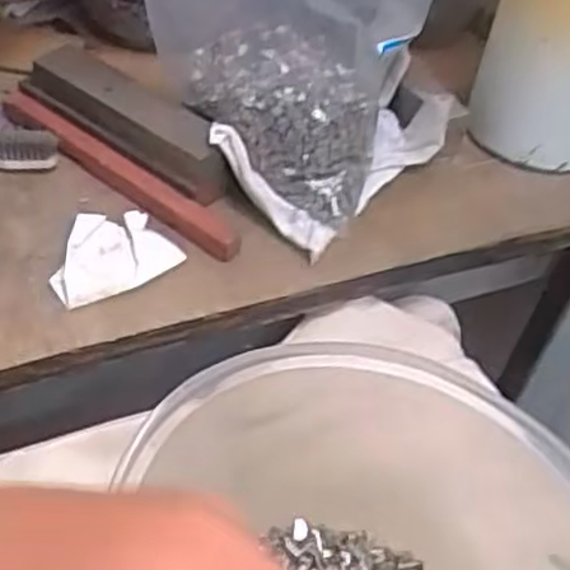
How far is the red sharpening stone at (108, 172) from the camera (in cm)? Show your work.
Edges: (4, 94), (237, 251)
Physical size ≈ 12.9 cm
Size in the image = √((237 - 4)² + (251 - 94)²) = 281 px
Focal length ≈ 840 px
Depth = focal length × physical size / size in the image = 840 × 12.9 / 281 = 38.6 cm
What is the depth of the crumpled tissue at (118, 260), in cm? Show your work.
Edges: (51, 289), (179, 247)
Physical size ≈ 5.6 cm
Size in the image = √((179 - 51)² + (289 - 247)²) = 135 px
Depth = focal length × physical size / size in the image = 840 × 5.6 / 135 = 34.8 cm
